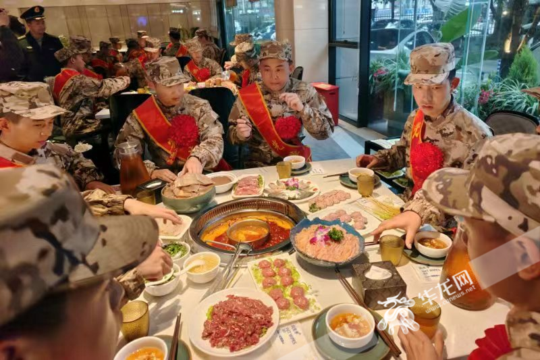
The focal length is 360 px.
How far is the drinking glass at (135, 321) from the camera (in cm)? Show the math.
Edges: (133, 300), (133, 340)
True size ≈ 12.9 cm
Size in pixels = 340 - 300 = 40 px
Depth = focal length * true size / size in pixels = 360 * 12.9 / 40 = 116.1 cm
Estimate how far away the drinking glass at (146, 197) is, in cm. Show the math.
Edges: (135, 196), (156, 201)
True size ≈ 12.3 cm
Size in pixels = sqrt((156 - 135)^2 + (201 - 196)^2) = 22 px
Depth = focal length * true size / size in pixels = 360 * 12.3 / 22 = 201.3 cm
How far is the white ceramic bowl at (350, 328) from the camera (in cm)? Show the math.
Edges: (325, 324), (375, 324)
True size ≈ 15.4 cm
Size in pixels = 375 - 325 = 50 px
Depth = focal length * true size / size in pixels = 360 * 15.4 / 50 = 110.9 cm
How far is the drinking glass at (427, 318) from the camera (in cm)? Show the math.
Edges: (429, 298), (429, 338)
True size ≈ 12.1 cm
Size in pixels = 338 - 298 = 40 px
Depth = focal length * true size / size in pixels = 360 * 12.1 / 40 = 108.9 cm
